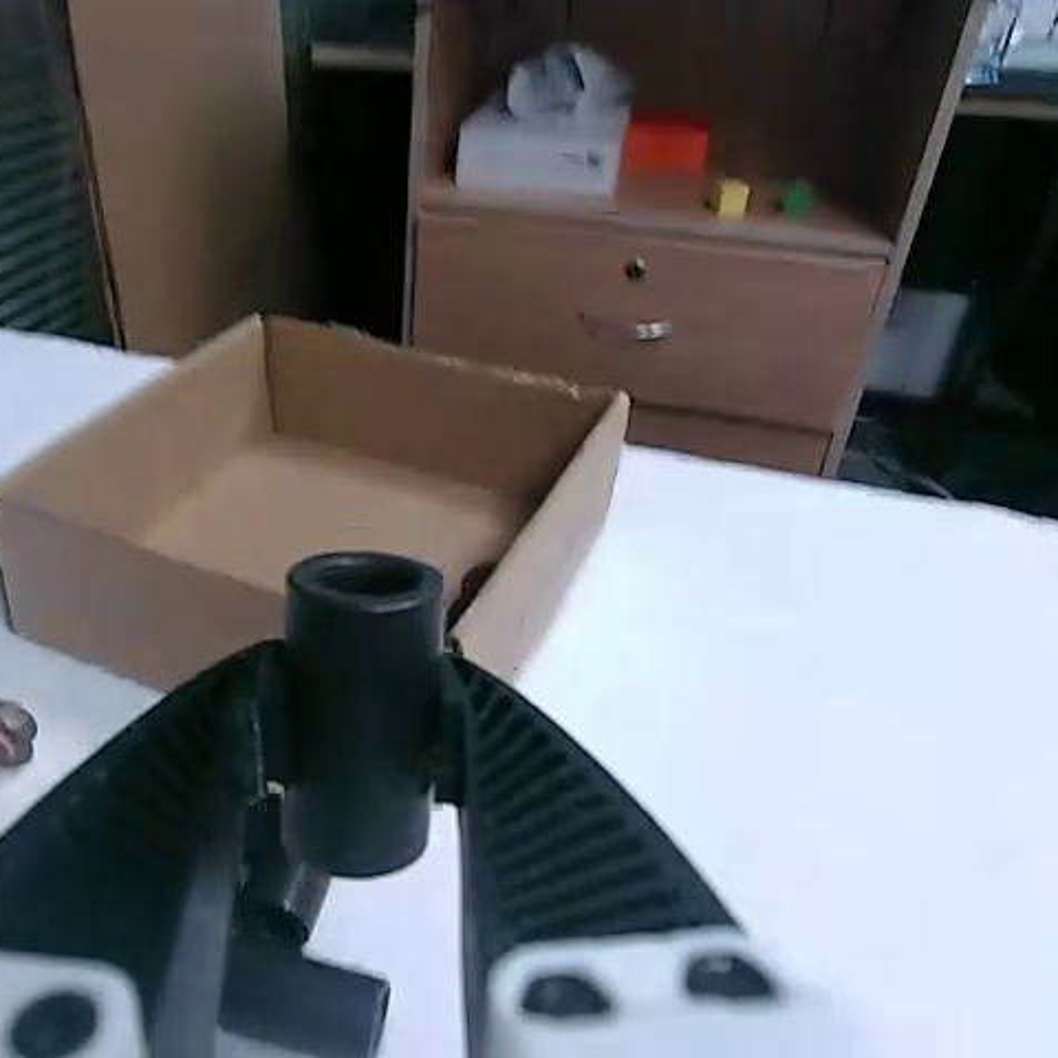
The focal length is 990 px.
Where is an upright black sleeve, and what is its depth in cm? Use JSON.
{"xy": [362, 629], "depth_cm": 11.7}
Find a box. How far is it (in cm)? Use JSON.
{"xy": [111, 554], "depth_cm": 27.3}
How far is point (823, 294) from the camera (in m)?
1.093
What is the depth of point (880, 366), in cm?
204.5
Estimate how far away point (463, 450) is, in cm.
39.3
